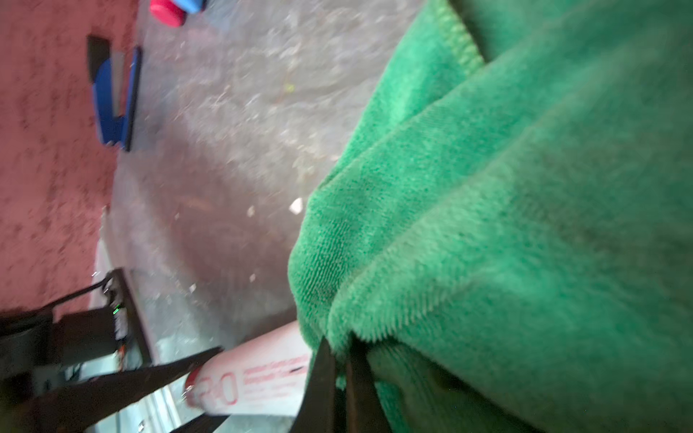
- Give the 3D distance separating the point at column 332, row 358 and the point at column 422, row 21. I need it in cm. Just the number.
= 12.0
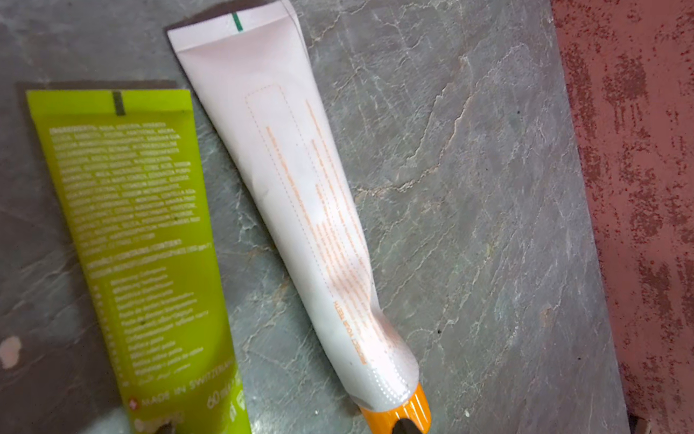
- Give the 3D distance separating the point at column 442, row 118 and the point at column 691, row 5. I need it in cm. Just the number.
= 29.2
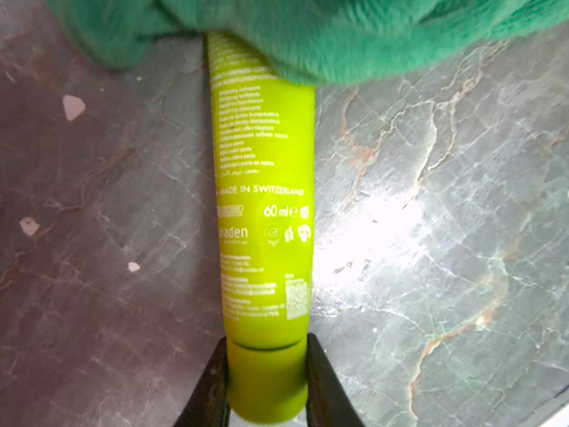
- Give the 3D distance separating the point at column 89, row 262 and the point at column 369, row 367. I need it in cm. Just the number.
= 13.1
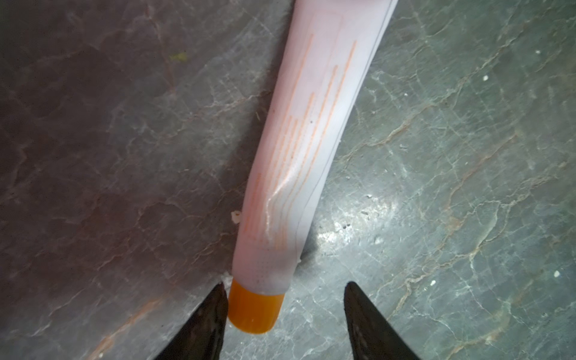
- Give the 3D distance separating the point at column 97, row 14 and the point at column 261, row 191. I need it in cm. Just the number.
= 11.1
